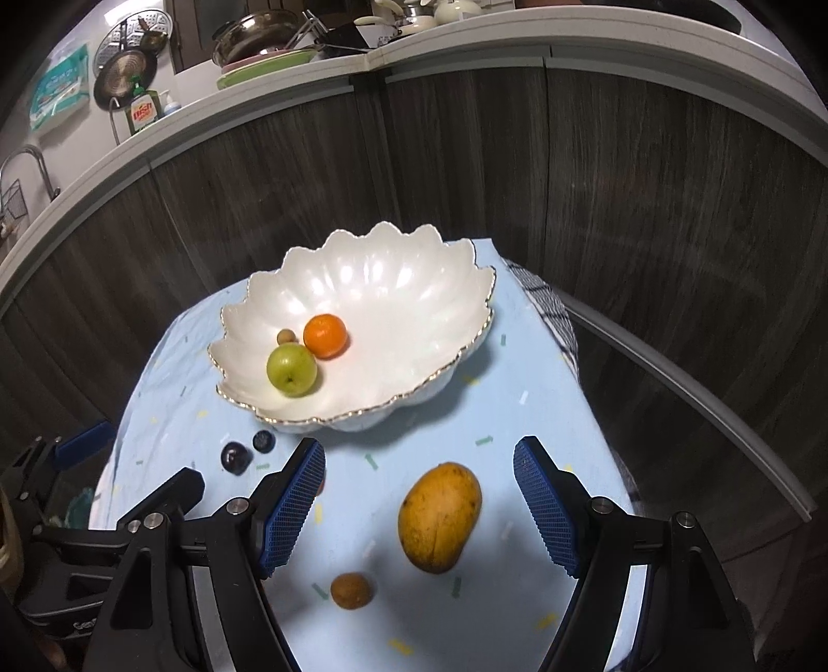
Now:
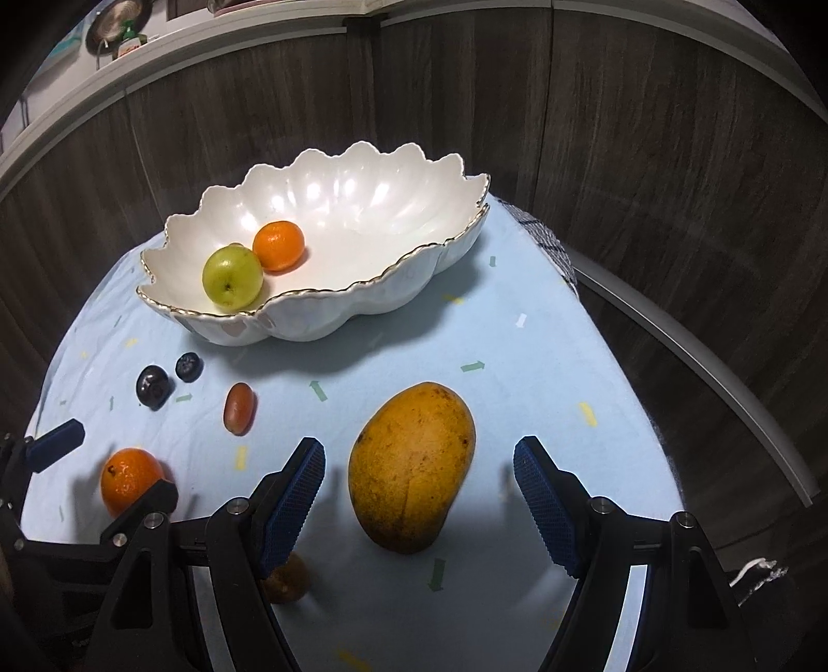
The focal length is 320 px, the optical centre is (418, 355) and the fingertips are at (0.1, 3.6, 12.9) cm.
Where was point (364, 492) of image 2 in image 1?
[408, 537]
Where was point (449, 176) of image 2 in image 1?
[463, 262]
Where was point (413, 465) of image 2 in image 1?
[439, 520]
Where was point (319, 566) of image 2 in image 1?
[379, 585]
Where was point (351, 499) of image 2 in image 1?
[401, 541]
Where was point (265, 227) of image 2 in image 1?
[312, 321]
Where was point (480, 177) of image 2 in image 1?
[488, 270]
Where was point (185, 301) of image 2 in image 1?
[253, 388]
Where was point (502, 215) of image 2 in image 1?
[512, 288]
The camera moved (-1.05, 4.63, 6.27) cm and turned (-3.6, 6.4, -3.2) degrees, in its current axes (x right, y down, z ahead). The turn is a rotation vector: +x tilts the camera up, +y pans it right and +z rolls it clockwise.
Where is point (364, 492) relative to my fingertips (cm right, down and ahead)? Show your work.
Match in image 1: (408, 537)
Lens distortion: too large to triangulate
Depth by eye ≈ 11.5 cm
Right of the camera ≈ -2.1 cm
Down from the camera ≈ 5.3 cm
From the fingertips = (right, down, depth) − fingertips = (-2.1, 5.3, 11.5) − (0.1, 3.6, 12.9) = (-2.2, 1.7, -1.4) cm
Between the fingers? maybe
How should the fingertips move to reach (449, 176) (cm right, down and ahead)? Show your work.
Match in image 1: (463, 262)
Lens distortion: too large to triangulate
Depth by eye ≈ 25.3 cm
Right of the camera ≈ 2.8 cm
Down from the camera ≈ -16.1 cm
From the fingertips = (right, down, depth) − fingertips = (2.8, -16.1, 25.3) − (0.1, 3.6, 12.9) = (2.7, -19.7, 12.4) cm
Between the fingers? no
